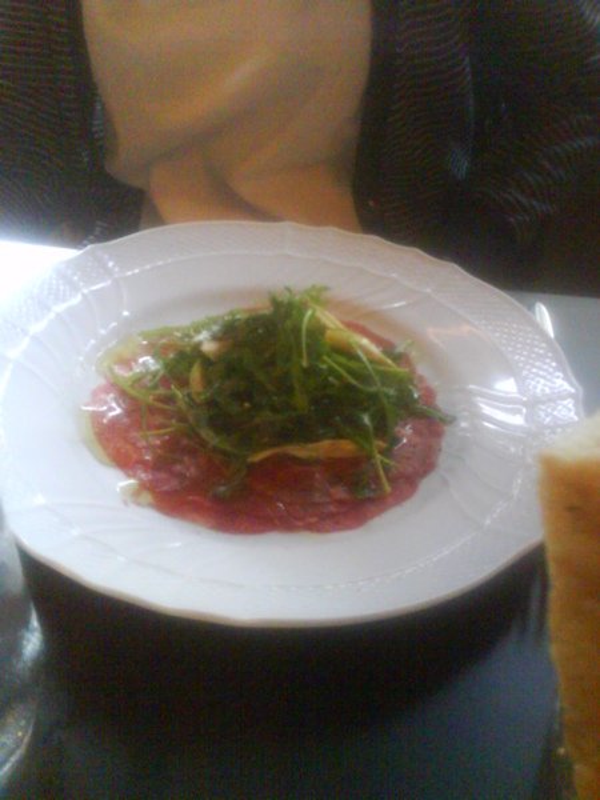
Which is closer: pixel column 255, row 448, pixel column 83, row 603?

Pixel column 83, row 603 is in front.

In three-dimensional space, how far apart are pixel column 83, row 603 and pixel column 404, row 338?

About 252 mm apart.

Checking: how far is the green salad garnish @ column 271, row 386 from my camera right now?

I'd say 606 mm.

What depth would a depth sensor at the camera report for pixel column 16, row 86?

It's about 776 mm away.

Judging from the image, how far is the green salad garnish @ column 271, row 386 from pixel column 255, row 448?

It's about 37 mm.

